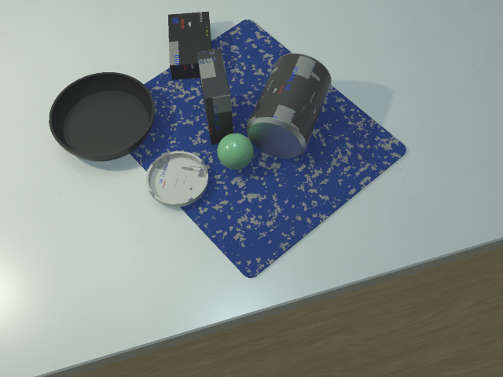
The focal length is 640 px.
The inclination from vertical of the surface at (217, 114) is 0°.
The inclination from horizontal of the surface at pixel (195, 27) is 0°.
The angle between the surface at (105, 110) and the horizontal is 0°.
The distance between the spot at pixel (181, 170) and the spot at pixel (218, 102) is 0.100 m.
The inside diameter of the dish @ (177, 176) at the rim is 0.068 m.
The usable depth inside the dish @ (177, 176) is 0.008 m.
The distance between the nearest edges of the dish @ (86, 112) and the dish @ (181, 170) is 0.028 m.
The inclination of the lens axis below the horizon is 59°.
